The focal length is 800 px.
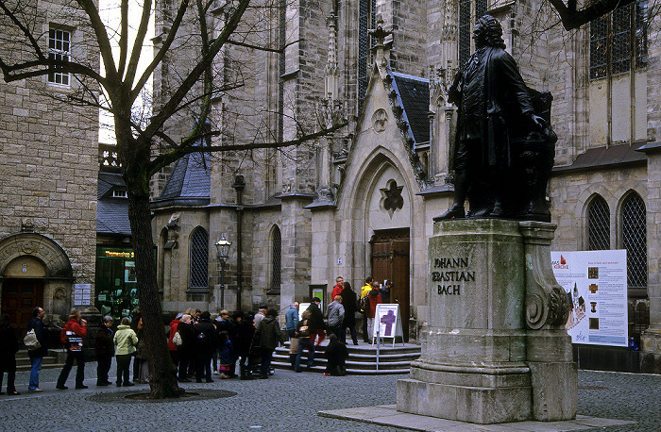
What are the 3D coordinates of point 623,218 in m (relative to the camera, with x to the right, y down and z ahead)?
(7.17, 0.06, 19.52)

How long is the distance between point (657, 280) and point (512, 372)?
32.0 feet

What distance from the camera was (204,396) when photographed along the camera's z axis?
13891mm

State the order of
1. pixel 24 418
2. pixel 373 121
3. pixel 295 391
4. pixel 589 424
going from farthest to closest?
pixel 373 121 > pixel 295 391 > pixel 24 418 > pixel 589 424

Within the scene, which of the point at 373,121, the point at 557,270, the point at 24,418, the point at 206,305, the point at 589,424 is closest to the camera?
the point at 589,424

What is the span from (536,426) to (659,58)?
1213cm

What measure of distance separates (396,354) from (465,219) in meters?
9.90

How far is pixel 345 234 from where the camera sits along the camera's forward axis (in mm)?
24156

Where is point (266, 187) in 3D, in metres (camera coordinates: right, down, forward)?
(-2.46, -1.11, 30.81)

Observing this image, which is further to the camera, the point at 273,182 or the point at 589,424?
the point at 273,182

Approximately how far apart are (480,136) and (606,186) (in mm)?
11005

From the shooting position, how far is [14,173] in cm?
2325

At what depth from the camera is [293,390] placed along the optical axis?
14.5 meters

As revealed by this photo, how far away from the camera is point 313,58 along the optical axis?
2753 cm

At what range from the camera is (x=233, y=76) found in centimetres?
3072

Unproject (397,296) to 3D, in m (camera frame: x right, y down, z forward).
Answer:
(1.91, 2.31, 22.84)

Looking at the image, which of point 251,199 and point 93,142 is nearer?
point 93,142

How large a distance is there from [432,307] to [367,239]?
14.1m

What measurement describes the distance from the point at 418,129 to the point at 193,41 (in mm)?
15445

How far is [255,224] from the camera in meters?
30.5

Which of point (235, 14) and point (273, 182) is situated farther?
point (273, 182)

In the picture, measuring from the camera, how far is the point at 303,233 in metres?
26.5

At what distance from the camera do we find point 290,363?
2020 centimetres
